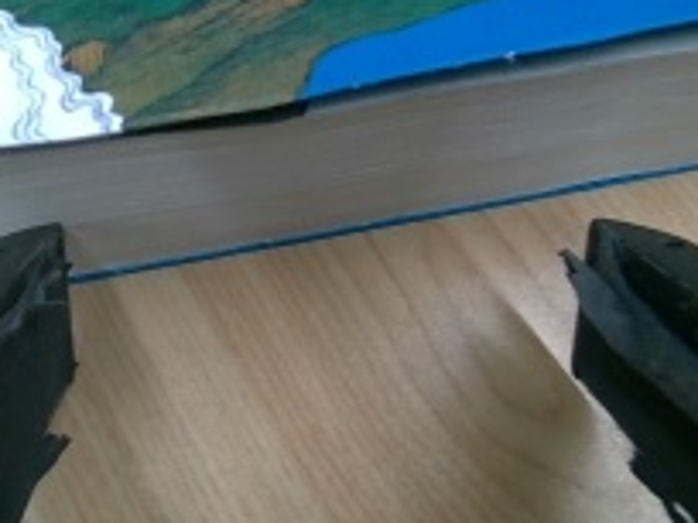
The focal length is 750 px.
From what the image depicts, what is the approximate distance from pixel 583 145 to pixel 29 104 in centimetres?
7.8

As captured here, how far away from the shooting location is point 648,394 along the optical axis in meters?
0.082

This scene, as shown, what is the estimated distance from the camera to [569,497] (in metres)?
0.106

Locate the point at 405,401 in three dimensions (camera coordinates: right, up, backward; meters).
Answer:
(0.007, -0.019, -0.107)

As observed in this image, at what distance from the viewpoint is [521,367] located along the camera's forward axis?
0.112 metres

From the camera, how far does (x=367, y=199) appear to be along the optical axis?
10.9 centimetres

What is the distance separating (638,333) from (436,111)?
3.4 centimetres

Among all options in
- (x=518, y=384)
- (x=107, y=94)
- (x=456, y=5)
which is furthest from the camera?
(x=518, y=384)

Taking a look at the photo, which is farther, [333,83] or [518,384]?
[518,384]

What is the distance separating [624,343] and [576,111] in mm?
34

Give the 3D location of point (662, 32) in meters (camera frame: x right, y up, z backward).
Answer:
(0.038, 0.028, -0.093)

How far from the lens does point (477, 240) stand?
0.388ft

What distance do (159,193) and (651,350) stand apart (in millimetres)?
57

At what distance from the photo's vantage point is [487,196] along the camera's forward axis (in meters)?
0.118

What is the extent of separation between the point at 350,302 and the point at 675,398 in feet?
0.156

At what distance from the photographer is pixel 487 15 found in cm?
9.0

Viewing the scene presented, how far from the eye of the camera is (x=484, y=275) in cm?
11.6

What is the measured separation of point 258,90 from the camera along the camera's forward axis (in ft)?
0.233

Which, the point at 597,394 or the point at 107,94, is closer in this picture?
the point at 107,94

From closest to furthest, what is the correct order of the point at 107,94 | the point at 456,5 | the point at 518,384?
the point at 107,94
the point at 456,5
the point at 518,384

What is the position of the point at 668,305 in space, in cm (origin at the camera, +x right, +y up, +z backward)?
(3.1, -0.4, -7.8)

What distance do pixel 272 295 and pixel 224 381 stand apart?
14 mm
